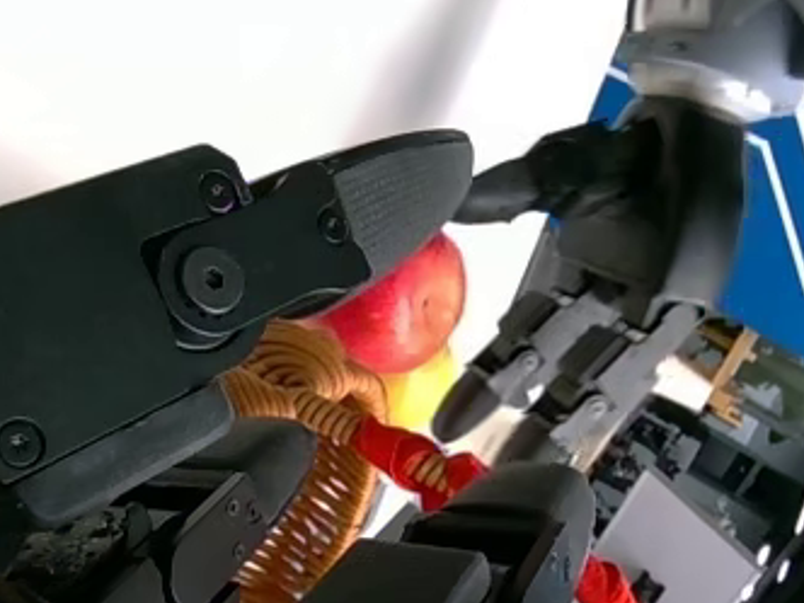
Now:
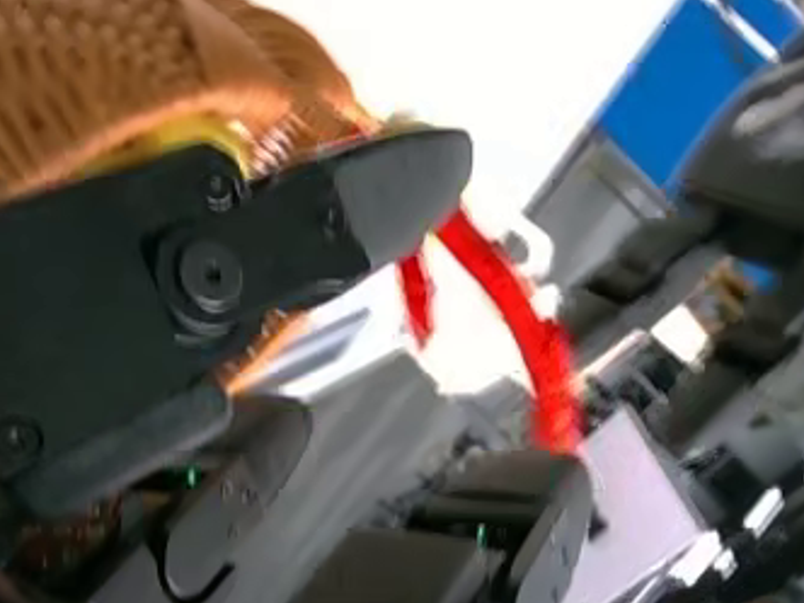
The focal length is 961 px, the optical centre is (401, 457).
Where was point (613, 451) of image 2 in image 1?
[650, 507]
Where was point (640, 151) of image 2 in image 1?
hidden
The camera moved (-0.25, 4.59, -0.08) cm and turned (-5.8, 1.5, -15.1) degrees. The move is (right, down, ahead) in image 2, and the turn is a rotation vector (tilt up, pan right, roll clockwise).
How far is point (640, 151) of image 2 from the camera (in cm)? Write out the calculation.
Same point in image 1: hidden, so can't triangulate
Estimated depth ≈ 139.8 cm
